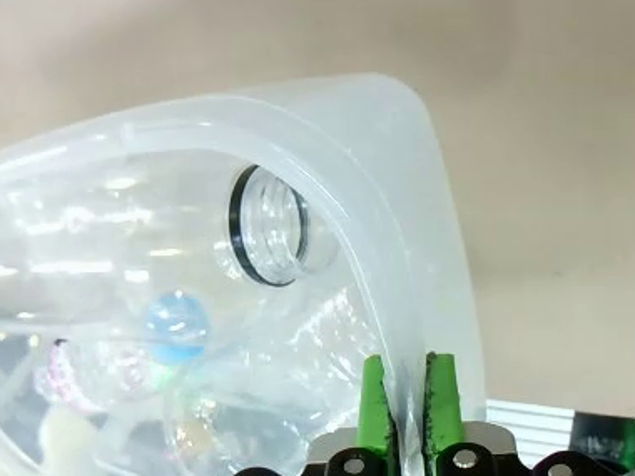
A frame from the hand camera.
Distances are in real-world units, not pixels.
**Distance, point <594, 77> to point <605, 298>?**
About 148 millimetres.

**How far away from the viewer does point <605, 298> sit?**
About 348 millimetres.

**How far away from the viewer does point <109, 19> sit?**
About 381 millimetres.

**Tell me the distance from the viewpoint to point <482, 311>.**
About 399 millimetres.

